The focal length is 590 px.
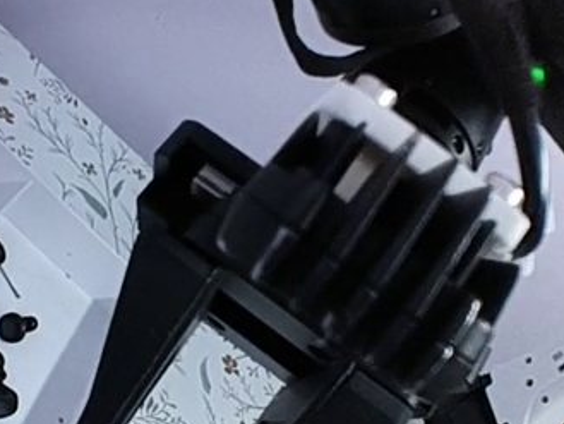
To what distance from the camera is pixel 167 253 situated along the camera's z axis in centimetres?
13.3

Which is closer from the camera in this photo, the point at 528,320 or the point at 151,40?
the point at 151,40

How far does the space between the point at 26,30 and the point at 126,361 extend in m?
0.46

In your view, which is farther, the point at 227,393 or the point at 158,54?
the point at 158,54

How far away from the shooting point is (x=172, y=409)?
1.132 feet

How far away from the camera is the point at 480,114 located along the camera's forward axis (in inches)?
7.07

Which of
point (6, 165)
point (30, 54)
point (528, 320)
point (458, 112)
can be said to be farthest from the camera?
point (528, 320)

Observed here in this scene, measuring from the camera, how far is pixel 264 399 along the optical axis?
0.44 m

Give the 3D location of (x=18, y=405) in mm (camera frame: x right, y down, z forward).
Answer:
(-118, 87, 234)

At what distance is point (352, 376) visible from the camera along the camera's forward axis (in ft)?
0.43

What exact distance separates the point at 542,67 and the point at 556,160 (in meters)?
0.46

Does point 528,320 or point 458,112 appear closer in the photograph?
point 458,112

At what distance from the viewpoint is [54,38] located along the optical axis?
493 mm

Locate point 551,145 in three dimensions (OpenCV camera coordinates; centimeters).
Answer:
(28.6, -7.3, 57.7)

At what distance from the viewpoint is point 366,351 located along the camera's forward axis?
0.13m

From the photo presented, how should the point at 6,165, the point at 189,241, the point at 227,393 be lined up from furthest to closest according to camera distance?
the point at 227,393, the point at 6,165, the point at 189,241

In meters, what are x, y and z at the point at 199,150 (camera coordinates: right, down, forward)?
(-0.020, -0.015, 0.144)

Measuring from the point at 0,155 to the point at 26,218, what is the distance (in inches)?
1.60

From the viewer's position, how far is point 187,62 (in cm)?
50.9

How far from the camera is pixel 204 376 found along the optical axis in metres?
0.39

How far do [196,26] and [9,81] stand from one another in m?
0.17

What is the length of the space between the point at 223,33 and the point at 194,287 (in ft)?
1.34

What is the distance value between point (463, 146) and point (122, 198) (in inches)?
12.76
